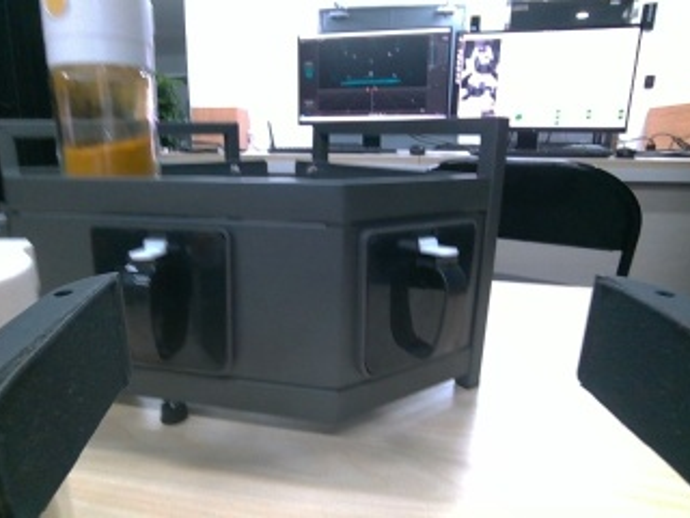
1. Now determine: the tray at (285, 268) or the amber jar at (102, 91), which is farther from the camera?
The amber jar
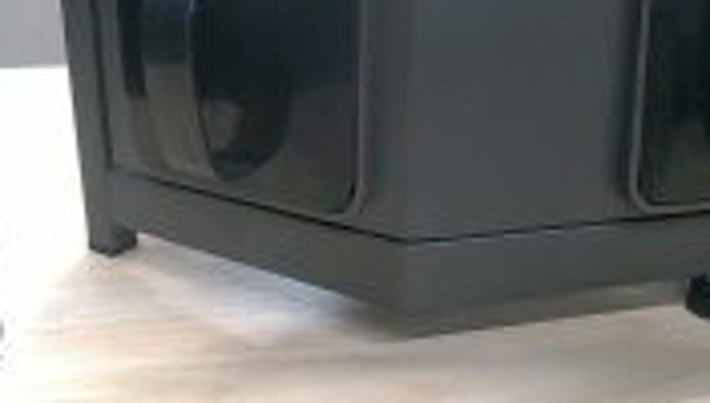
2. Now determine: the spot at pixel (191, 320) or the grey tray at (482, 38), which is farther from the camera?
The spot at pixel (191, 320)
